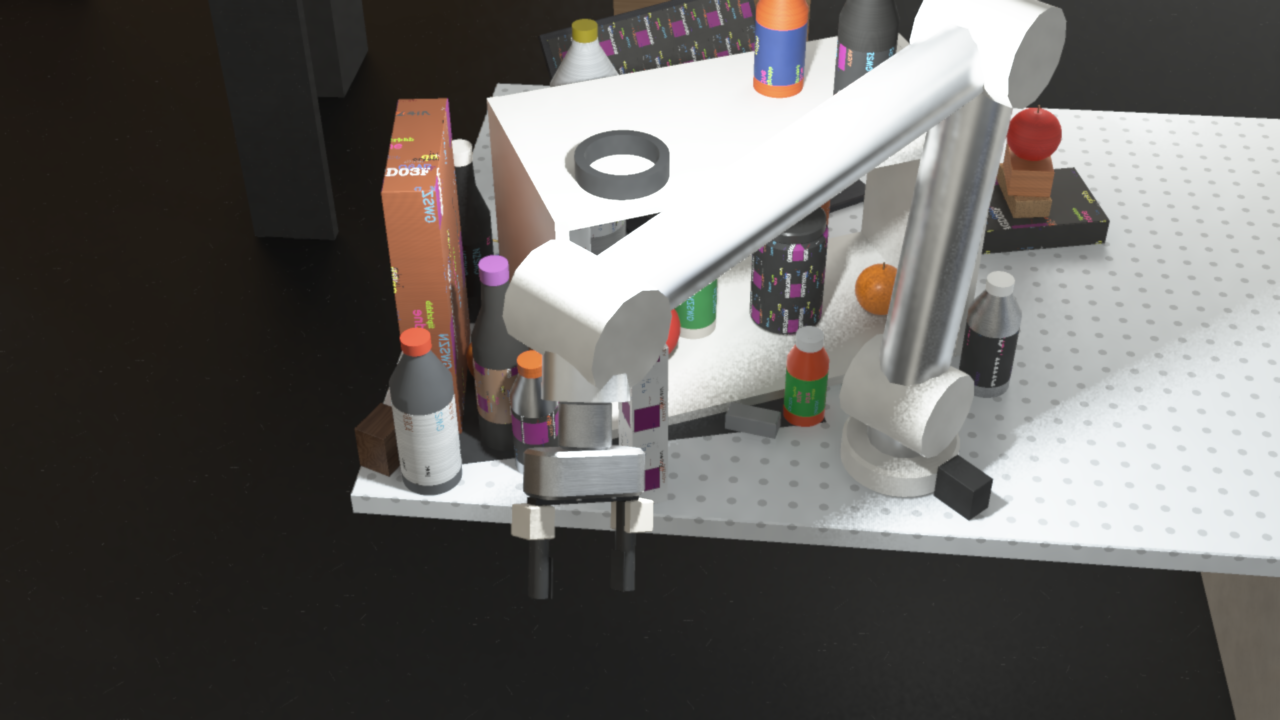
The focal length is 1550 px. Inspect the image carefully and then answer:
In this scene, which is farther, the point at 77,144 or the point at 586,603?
the point at 77,144

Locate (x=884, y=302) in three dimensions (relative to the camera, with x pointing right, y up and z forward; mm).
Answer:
(289, 68, 1828)

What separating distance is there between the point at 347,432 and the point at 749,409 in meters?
1.39

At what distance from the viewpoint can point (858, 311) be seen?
6.132 ft

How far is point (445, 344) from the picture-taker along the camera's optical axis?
1641 millimetres

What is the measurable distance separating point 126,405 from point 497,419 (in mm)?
1562

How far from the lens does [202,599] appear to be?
2600 mm

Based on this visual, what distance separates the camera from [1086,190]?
2032 millimetres

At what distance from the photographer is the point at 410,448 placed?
5.273 ft

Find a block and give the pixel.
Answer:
(963, 487)

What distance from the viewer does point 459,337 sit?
1724mm

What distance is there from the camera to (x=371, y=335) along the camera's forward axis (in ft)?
10.35

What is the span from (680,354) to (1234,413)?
62.8 cm

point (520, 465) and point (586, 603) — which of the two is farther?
point (586, 603)

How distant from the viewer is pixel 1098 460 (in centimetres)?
168.2

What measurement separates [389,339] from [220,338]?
0.34 meters

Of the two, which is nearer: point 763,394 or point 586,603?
point 763,394

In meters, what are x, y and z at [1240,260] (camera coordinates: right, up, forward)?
(0.764, 0.127, 1.968)
